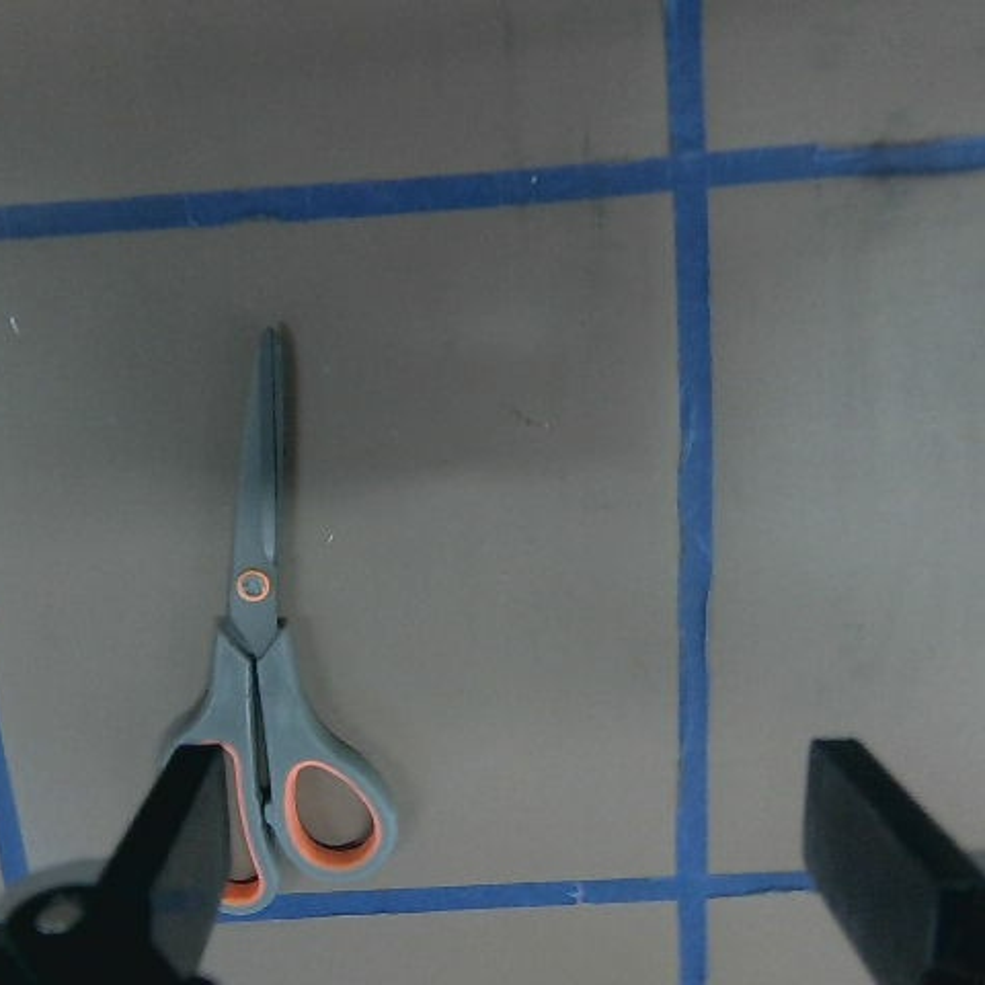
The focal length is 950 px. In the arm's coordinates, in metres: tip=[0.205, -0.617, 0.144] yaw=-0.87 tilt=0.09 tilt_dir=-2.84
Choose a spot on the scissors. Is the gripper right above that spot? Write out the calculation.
Scissors: at (255, 713)
Where the gripper would land: (491, 582)
Error right in the image ≈ -0.078 m
Error up in the image ≈ -0.044 m
Image right, in the arm's axes = (cos(yaw), sin(yaw)) = (cos(-0.87), sin(-0.87)) = (0.645, -0.764)
Image up, in the arm's axes = (-sin(yaw), cos(yaw)) = (0.764, 0.645)
Move = error right × image right + error up × image up = -0.078 × (0.645, -0.764) + (-0.044) × (0.764, 0.645) = (-0.084, 0.031) m
New position = tip + move = (0.205, -0.617) + (-0.084, 0.031) = (0.121, -0.586) m
Distance to move = √((-0.084)² + 0.031²) = 0.090 m
Lined up (within 0.02 m)? 0.090 ≥ 0.02, so no
